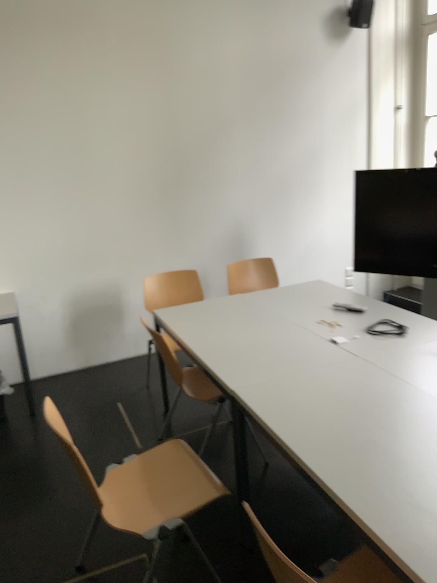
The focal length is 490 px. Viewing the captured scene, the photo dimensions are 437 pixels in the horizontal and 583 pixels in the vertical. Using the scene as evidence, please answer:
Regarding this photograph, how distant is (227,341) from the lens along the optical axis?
7.84 ft

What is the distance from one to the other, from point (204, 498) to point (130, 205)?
267 centimetres

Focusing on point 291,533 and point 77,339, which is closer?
point 291,533

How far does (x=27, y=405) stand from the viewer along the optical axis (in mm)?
3471

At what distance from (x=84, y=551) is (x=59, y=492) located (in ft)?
1.52

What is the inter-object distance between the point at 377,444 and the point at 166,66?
3.29m

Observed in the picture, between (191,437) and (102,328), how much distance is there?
1.52 m

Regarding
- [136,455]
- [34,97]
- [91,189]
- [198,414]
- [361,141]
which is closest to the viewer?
[136,455]

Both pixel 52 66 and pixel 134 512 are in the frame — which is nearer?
pixel 134 512

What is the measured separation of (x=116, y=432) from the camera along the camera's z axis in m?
3.00

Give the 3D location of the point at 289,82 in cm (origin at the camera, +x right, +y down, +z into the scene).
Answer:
(62, -176, 424)

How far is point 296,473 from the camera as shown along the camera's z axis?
2.46 meters

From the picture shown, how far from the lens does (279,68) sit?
4.18m

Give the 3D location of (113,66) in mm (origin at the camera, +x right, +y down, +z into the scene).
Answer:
(-768, -1622, 3631)

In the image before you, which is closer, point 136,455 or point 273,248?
point 136,455

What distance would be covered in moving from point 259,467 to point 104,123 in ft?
8.75

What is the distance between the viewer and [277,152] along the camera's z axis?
14.3 ft

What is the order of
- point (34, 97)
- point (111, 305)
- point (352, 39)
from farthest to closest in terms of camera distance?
point (352, 39)
point (111, 305)
point (34, 97)

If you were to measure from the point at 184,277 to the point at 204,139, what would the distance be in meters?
1.28

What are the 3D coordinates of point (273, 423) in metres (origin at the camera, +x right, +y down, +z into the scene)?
(0.19, 0.46, 1.64)

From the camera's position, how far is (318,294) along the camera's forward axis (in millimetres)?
3031

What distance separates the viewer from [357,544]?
195 cm

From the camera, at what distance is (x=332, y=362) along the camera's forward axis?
2.08 meters
